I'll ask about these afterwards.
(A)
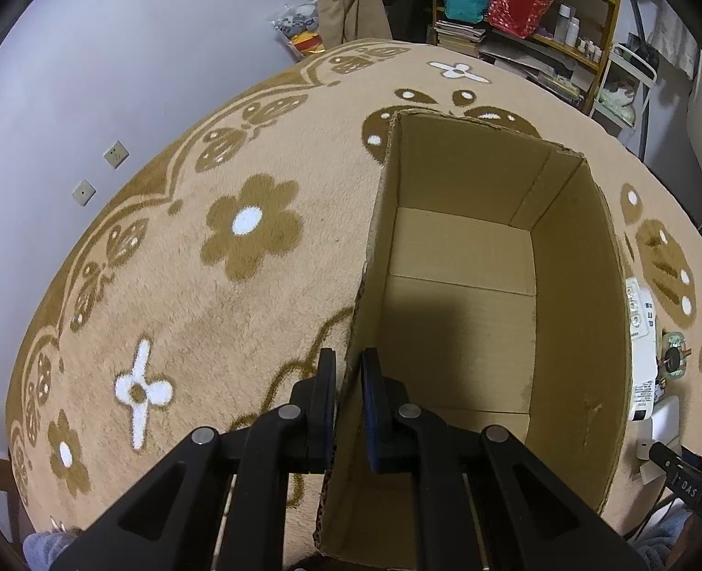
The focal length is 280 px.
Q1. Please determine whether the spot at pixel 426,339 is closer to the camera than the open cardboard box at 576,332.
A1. no

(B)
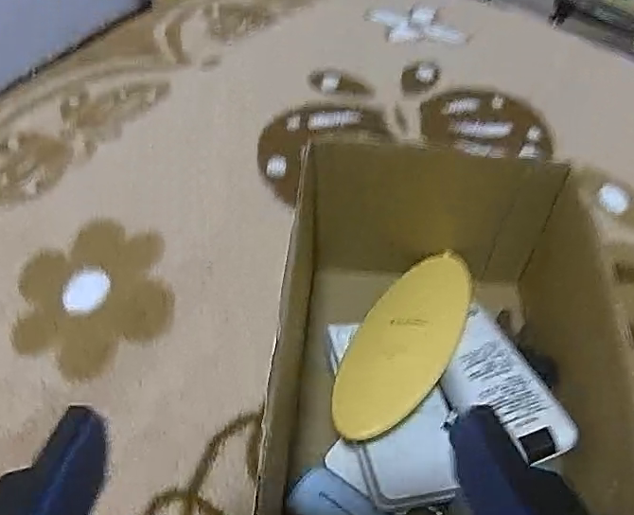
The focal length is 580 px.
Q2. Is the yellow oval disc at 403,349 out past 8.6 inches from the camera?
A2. yes

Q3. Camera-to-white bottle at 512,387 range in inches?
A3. 9.8

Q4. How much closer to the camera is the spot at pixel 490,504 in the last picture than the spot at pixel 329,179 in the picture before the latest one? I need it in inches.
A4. 7.1

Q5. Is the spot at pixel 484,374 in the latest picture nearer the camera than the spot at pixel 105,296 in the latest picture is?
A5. yes

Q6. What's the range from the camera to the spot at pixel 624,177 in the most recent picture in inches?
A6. 16.8

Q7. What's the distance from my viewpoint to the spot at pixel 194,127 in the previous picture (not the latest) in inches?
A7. 15.0

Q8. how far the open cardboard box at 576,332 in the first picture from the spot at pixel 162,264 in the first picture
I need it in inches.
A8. 14.9

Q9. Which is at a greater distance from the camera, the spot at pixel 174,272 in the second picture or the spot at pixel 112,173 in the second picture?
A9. spot at pixel 112,173 in the second picture

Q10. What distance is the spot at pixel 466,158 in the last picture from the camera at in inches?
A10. 11.4

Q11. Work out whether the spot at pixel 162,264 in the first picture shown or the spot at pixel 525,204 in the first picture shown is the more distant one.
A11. spot at pixel 162,264 in the first picture shown

